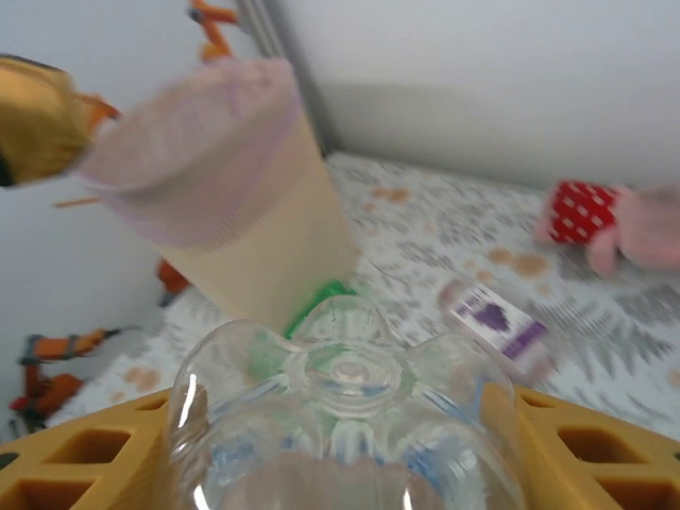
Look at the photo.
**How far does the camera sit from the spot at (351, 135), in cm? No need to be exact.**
approximately 91 centimetres

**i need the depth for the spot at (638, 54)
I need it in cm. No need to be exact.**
approximately 45 centimetres

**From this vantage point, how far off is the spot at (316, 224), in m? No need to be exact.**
approximately 0.54 metres

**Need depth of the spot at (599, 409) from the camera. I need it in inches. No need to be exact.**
approximately 16 inches

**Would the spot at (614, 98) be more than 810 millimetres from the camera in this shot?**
no

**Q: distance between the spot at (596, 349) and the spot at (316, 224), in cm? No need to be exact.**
approximately 35 centimetres

